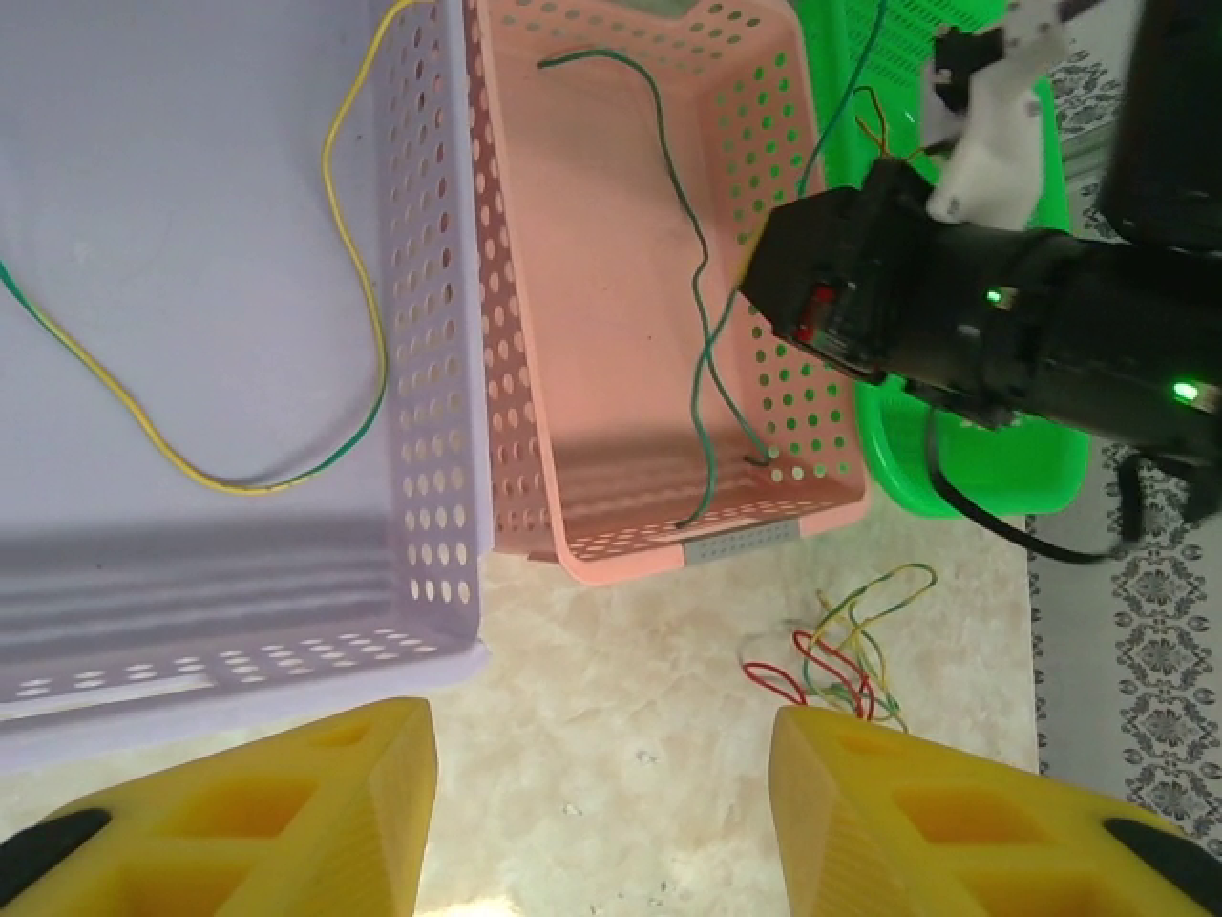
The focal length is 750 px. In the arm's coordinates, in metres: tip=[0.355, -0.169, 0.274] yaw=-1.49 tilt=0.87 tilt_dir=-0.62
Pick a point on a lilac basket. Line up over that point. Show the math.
Lilac basket: pixel (172, 610)
Spot straight below the gripper: (213, 635)
Error right in the image ~ -0.014 m
Error up in the image ~ 0.010 m
Image right, in the arm's axes = (cos(yaw), sin(yaw)) = (cos(-1.49), sin(-1.49)) = (0.081, -0.997)
Image up, in the arm's axes = (-sin(yaw), cos(yaw)) = (0.997, 0.081)
Move = error right * image right + error up * image up = -0.014 * (0.081, -0.997) + 0.010 * (0.997, 0.081) = (0.009, 0.015) m
New position = tip + move = (0.355, -0.169) + (0.009, 0.015) = (0.364, -0.154) m
Length of the move = sqrt(0.009**2 + 0.015**2) = 0.017 m
Already lined up (within 0.02 m)? 0.017 < 0.02, so yes
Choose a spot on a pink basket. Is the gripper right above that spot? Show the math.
Pink basket: pixel (587, 243)
Spot straight below the gripper: (213, 635)
Error right in the image ~ 0.172 m
Error up in the image ~ 0.211 m
Image right, in the arm's axes = (cos(yaw), sin(yaw)) = (cos(-1.49), sin(-1.49)) = (0.081, -0.997)
Image up, in the arm's axes = (-sin(yaw), cos(yaw)) = (0.997, 0.081)
Move = error right * image right + error up * image up = 0.172 * (0.081, -0.997) + 0.211 * (0.997, 0.081) = (0.224, -0.154) m
New position = tip + move = (0.355, -0.169) + (0.224, -0.154) = (0.579, -0.323) m
Length of the move = sqrt(0.224**2 + (-0.154)**2) = 0.272 m
Lined up (within 0.02 m)? 0.272 >= 0.02, so no
